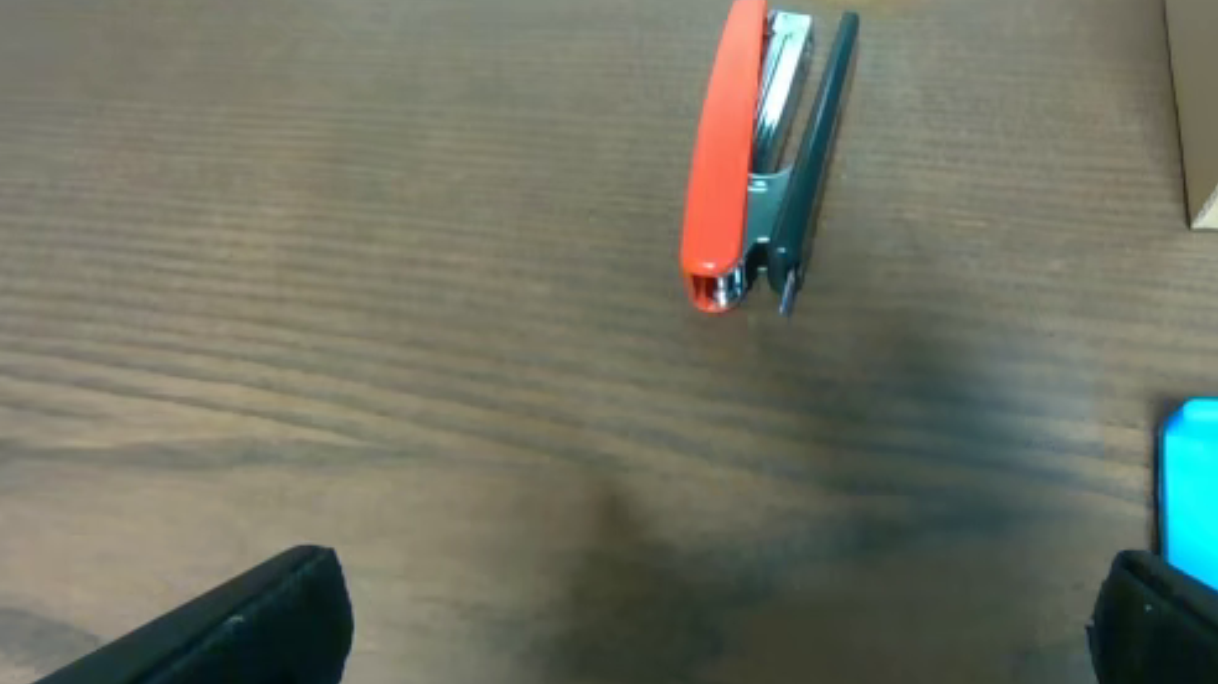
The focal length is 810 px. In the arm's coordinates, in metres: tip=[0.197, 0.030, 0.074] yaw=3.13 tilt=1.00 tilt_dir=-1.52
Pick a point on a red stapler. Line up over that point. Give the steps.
Red stapler: at (753, 197)
Where the gripper would land: (746, 679)
Offset right in the image ≈ 0.005 m
Offset up in the image ≈ 0.110 m
Image right, in the arm's axes = (cos(yaw), sin(yaw)) = (cos(3.13), sin(3.13)) = (-1.000, 0.012)
Image up, in the arm's axes = (-sin(yaw), cos(yaw)) = (-0.012, -1.000)
Move = offset right × image right + offset up × image up = 0.005 × (-1.000, 0.012) + 0.110 × (-0.012, -1.000) = (-0.006, -0.110) m
Target = tip + move = (0.197, 0.030) + (-0.006, -0.110) = (0.191, -0.080) m
Length of the move = √((-0.006)² + (-0.110)²) = 0.110 m
Lined up already (within 0.02 m)? 0.110 ≥ 0.02, so no
